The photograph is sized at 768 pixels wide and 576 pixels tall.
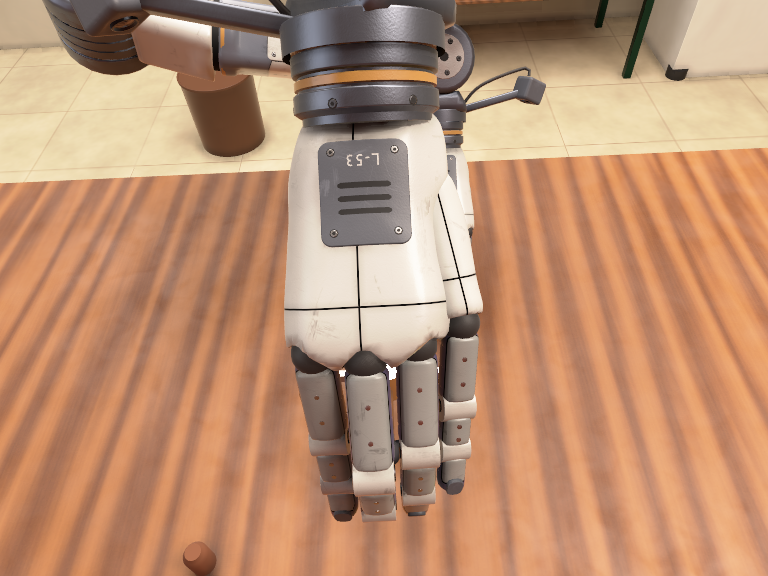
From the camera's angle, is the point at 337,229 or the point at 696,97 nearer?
the point at 337,229

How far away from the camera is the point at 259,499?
541 mm

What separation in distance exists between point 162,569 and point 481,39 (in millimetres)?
2612

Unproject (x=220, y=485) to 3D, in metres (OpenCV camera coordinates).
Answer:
(-0.160, 0.194, 0.552)

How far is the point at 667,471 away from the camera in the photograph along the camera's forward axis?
0.541 meters

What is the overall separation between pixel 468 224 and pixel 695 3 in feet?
6.944

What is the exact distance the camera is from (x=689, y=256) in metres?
0.715

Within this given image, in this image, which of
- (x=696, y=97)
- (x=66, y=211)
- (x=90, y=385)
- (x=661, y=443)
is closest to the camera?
(x=661, y=443)

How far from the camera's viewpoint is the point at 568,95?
228.0cm

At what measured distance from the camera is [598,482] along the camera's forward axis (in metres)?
0.537

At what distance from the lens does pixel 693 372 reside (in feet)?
1.996

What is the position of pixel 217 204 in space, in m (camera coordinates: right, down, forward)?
(-0.243, -0.122, 0.821)

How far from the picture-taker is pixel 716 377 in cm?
60.3

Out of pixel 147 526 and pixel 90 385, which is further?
pixel 90 385

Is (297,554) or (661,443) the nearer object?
(297,554)

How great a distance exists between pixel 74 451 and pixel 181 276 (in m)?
0.245

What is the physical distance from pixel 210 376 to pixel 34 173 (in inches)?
75.68

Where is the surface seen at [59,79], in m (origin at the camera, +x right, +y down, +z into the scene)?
(-1.470, -0.944, 2.549)

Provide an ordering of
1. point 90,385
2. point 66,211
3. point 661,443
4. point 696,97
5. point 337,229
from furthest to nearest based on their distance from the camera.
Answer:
1. point 696,97
2. point 66,211
3. point 90,385
4. point 661,443
5. point 337,229

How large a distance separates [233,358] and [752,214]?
2.303ft

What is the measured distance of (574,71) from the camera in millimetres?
2395

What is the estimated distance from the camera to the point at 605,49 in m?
2.500

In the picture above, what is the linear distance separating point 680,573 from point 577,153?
1.774m
